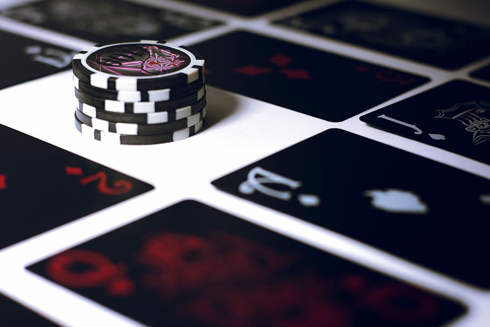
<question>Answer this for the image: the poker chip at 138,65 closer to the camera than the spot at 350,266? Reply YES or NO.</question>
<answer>NO</answer>
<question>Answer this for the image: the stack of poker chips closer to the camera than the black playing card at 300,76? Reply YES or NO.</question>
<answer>YES</answer>
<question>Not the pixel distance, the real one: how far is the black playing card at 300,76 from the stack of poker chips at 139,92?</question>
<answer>9.1 cm</answer>
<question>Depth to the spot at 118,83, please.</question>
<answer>30.2 cm</answer>
